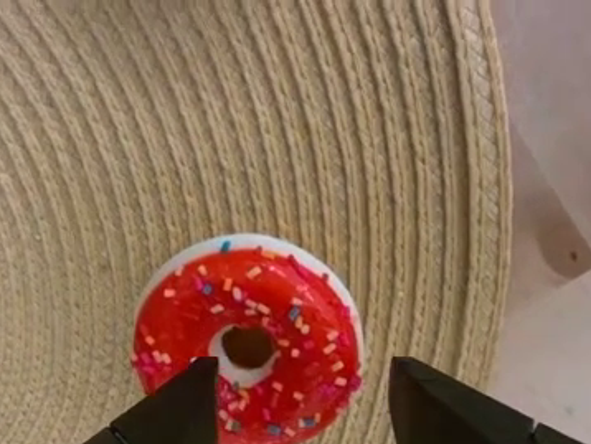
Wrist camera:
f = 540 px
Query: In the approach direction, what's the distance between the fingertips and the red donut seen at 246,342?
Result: approximately 7 mm
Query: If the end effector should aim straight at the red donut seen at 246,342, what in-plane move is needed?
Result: left: 14 mm, up: 6 mm
